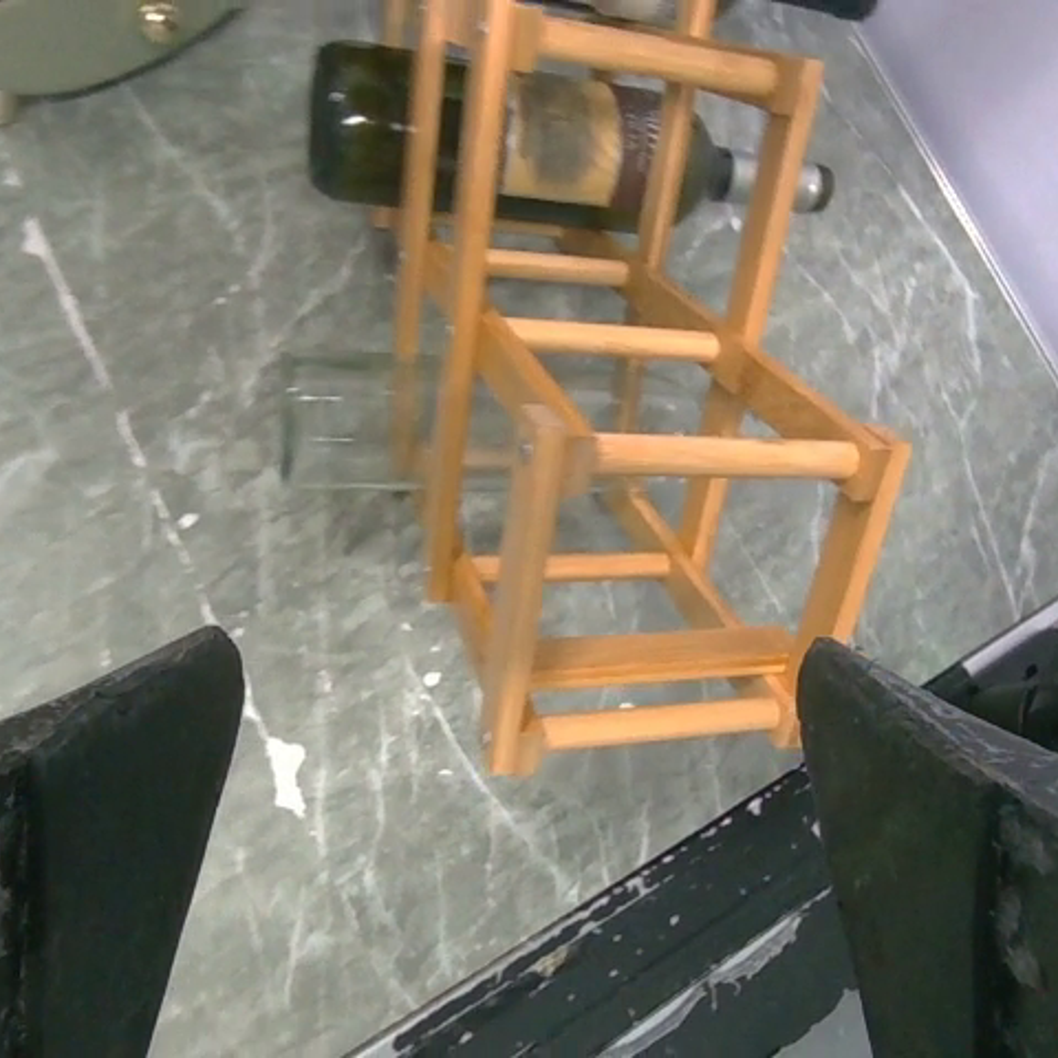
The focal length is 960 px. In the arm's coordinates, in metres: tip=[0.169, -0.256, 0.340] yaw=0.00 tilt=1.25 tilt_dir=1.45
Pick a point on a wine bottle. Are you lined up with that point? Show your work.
Wine bottle: pixel (583, 122)
Spot straight below the gripper: (292, 790)
Error right in the picture ≈ 0.094 m
Error up in the picture ≈ 0.311 m
Picture right, in the arm's axes = (cos(yaw), sin(yaw)) = (cos(0.00), sin(0.00)) = (1.000, 0.000)
Picture up, in the arm's axes = (-sin(yaw), cos(yaw)) = (0.000, 1.000)
Move = error right × picture right + error up × picture up = 0.094 × (1.000, 0.000) + 0.311 × (0.000, 1.000) = (0.094, 0.311) m
New position = tip + move = (0.169, -0.256) + (0.094, 0.311) = (0.263, 0.055) m
Length of the move = √(0.094² + 0.311²) = 0.325 m
Lined up (within 0.02 m)? 0.325 ≥ 0.02, so no
